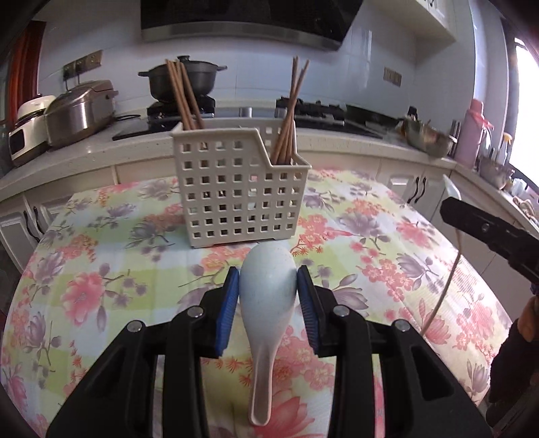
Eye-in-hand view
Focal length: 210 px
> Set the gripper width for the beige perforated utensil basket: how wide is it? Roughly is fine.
Looks like 138mm.
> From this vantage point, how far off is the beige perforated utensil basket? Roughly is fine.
Roughly 224mm.
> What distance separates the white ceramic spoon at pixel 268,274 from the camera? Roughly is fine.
114mm from the camera.
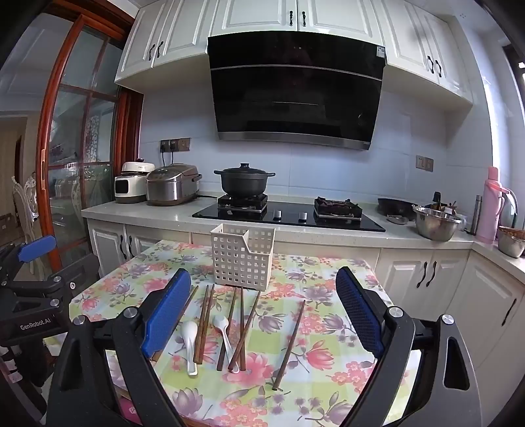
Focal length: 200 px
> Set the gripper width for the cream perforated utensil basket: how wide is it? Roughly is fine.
Looks like 146mm.
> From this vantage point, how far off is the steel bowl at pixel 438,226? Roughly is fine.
Roughly 584mm.
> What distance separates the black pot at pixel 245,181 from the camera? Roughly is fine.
891mm from the camera.
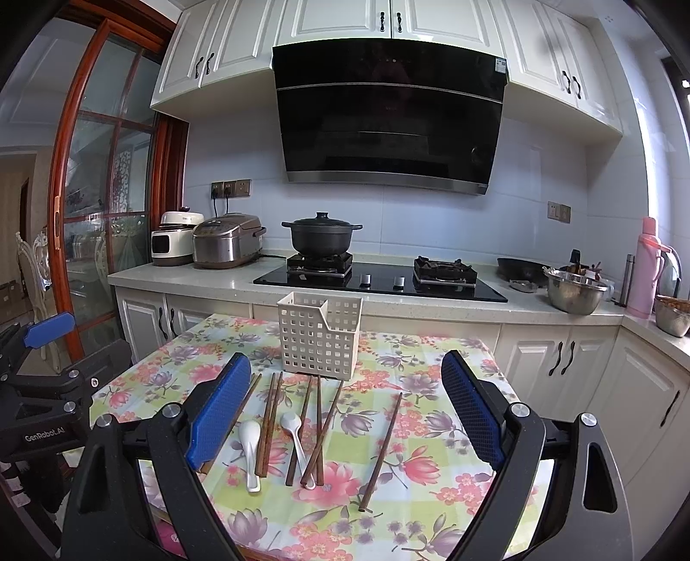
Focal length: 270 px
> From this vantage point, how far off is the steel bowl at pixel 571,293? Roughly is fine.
Roughly 593mm.
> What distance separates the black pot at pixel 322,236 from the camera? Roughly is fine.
888mm from the camera.
